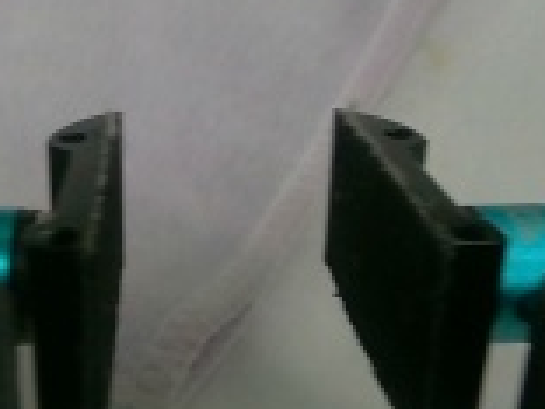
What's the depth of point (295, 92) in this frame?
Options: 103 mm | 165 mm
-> 165 mm
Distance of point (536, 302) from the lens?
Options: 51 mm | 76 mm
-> 76 mm
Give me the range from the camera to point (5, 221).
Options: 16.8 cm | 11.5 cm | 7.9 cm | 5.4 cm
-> 7.9 cm
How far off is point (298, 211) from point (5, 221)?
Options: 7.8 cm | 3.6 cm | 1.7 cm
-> 7.8 cm
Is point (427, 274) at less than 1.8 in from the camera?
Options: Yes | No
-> No
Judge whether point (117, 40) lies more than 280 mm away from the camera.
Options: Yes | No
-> No
